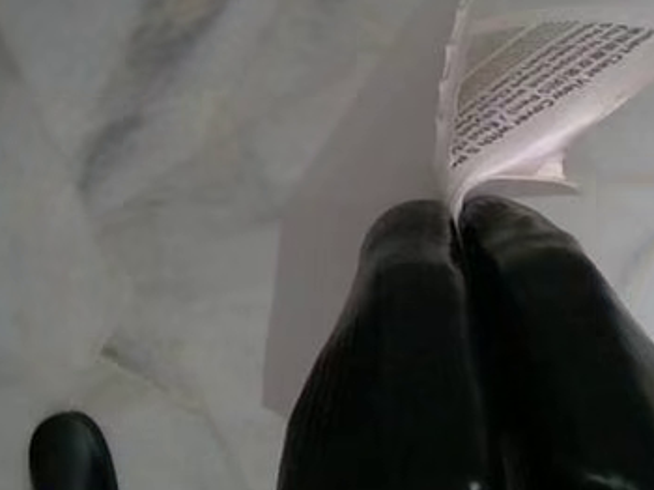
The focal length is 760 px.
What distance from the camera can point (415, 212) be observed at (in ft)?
0.289

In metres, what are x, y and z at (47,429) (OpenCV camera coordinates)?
(-0.248, 0.162, 0.712)

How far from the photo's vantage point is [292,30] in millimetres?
722

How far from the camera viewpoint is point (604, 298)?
69 millimetres

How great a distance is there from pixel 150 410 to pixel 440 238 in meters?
0.677

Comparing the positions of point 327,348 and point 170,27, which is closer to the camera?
point 327,348

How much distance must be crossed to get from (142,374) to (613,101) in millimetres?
652

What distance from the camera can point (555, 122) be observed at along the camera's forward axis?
115mm

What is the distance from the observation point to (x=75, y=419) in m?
0.716

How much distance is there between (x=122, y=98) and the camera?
0.736 m

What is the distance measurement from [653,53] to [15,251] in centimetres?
70.5

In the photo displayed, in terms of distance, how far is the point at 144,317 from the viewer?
721 mm

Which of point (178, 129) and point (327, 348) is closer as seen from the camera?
point (327, 348)

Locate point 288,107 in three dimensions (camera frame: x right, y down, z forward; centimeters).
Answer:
(-3.6, -13.0, 71.6)

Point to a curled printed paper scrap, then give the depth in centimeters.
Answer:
(544, 83), 12.1 centimeters

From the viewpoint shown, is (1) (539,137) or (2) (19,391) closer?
(1) (539,137)

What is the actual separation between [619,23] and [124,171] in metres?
0.649

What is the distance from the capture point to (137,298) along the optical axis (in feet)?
2.370
